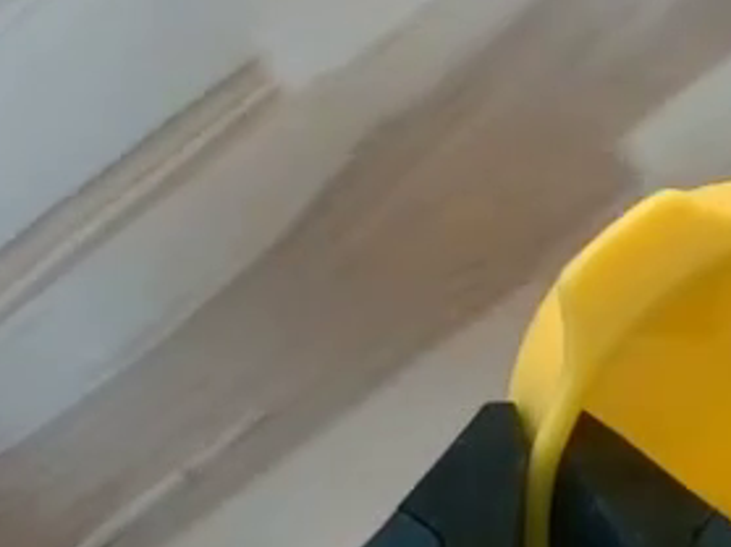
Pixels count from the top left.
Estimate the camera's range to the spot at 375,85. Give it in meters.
approx. 0.167 m
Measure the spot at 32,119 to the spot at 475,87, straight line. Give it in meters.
approx. 0.084 m
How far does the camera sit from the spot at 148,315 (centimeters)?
approx. 17.4 cm
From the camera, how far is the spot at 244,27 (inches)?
approx. 6.5 in
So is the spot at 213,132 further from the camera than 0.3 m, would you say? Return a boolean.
false
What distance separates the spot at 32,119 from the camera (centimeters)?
approx. 16.7 cm
